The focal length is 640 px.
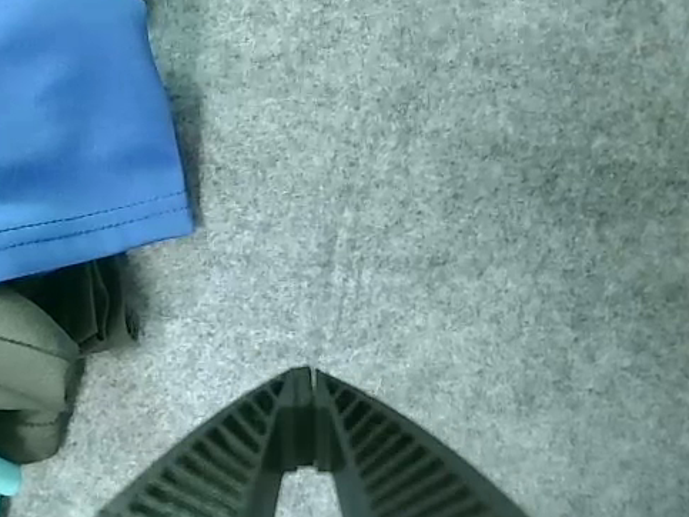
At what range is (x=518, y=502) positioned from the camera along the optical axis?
0.838 ft

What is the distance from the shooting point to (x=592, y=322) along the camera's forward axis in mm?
251

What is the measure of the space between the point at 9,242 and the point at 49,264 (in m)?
0.014

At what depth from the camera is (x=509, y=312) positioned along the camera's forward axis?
0.830 feet

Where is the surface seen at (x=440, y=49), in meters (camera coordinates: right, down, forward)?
(0.037, -0.081, 0.251)

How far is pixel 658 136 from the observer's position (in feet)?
0.810

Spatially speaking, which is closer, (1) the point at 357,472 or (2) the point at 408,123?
(1) the point at 357,472

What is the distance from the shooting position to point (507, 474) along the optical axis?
0.255 m

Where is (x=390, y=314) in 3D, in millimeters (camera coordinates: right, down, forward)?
(18, 23, 256)

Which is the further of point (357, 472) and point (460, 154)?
point (460, 154)

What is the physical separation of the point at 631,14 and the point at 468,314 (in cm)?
12.9

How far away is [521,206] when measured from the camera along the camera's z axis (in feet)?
0.825

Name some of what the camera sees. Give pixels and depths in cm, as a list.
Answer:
- blue shirt [24,104]: 21.9 cm

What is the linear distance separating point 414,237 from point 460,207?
2.1 centimetres

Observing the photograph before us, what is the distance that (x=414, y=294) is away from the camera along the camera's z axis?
25.5 centimetres

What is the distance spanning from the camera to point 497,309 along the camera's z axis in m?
0.253

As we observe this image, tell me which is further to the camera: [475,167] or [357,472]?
[475,167]

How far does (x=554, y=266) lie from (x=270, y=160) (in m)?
0.119
